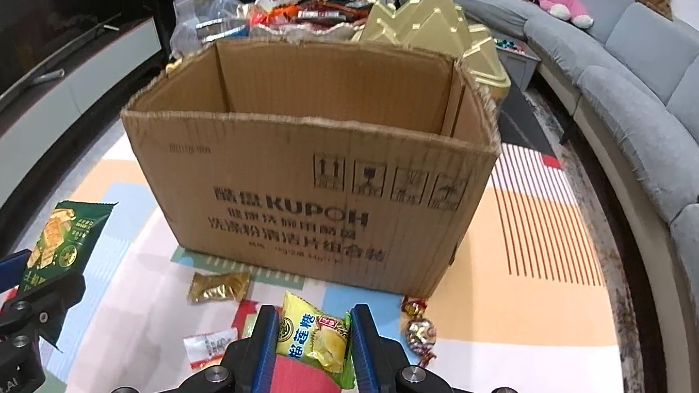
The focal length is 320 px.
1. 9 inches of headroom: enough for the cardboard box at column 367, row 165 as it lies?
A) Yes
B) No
A)
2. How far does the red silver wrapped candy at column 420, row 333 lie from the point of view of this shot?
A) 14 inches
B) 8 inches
B)
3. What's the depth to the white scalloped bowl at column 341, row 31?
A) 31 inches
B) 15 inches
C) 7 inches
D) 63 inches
B)
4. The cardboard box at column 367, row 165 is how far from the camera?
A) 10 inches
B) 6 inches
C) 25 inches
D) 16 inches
B)
